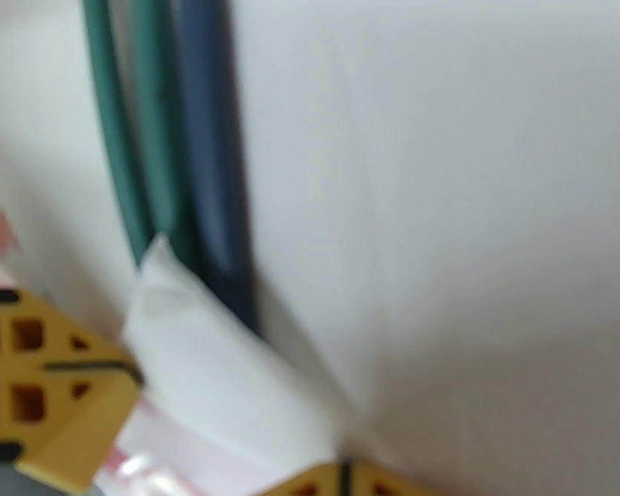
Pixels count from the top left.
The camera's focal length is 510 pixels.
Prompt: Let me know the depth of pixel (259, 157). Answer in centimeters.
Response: About 7.9 centimeters.

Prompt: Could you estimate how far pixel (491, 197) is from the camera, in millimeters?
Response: About 59 millimeters.

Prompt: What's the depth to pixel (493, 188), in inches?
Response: About 2.3 inches.

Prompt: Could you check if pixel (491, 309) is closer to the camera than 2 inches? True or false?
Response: False.

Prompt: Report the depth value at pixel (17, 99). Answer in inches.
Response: About 5.0 inches.

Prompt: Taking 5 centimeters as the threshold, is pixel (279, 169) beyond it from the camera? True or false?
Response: True.

